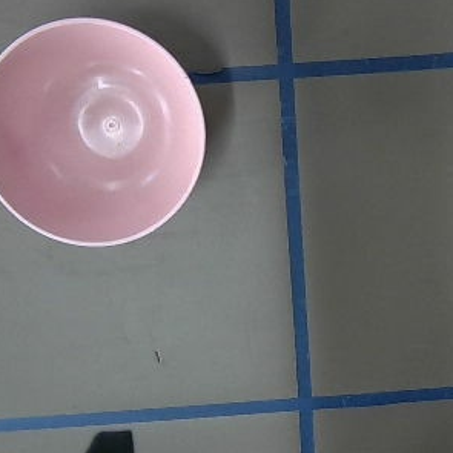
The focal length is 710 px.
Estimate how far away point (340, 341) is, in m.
0.504
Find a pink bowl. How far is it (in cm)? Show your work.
Position in the image: (88, 117)
Edges: (89, 19), (89, 244)
Size in pixels = 244 − 19 = 225 px
Actual size ≈ 13.3 cm
Distance = focal length × actual size ÷ size in pixels = 710 × 13.3 ÷ 225 = 42.0 cm
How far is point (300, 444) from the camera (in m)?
0.520
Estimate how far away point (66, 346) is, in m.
0.500
